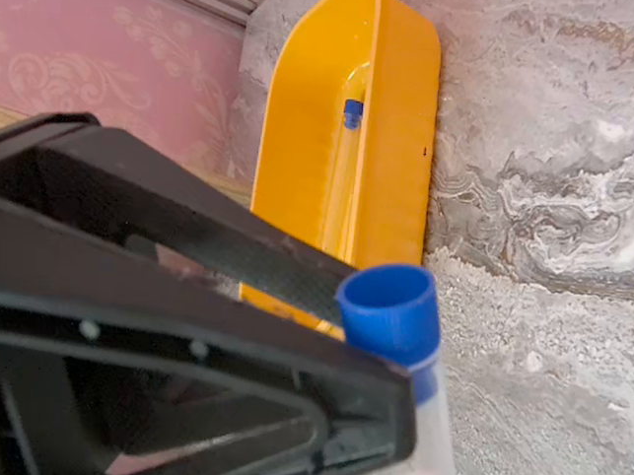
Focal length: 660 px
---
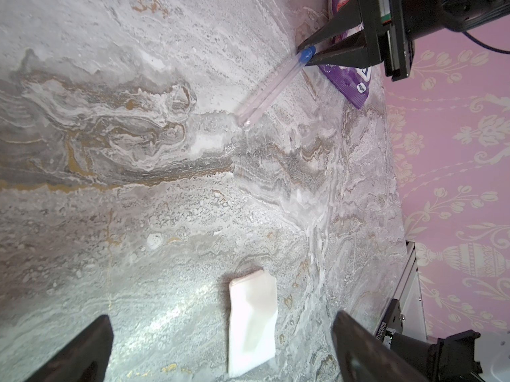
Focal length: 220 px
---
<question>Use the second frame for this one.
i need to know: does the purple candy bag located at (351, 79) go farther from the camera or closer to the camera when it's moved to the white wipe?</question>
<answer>Closer</answer>
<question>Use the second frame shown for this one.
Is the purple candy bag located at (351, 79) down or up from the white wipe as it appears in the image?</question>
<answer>Up</answer>
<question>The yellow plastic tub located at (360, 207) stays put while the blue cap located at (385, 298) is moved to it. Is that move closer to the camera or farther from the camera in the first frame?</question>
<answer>Farther</answer>
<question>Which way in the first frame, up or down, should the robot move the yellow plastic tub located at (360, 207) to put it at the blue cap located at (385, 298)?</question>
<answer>Down</answer>
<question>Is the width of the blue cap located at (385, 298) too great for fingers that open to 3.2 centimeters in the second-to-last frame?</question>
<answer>No</answer>
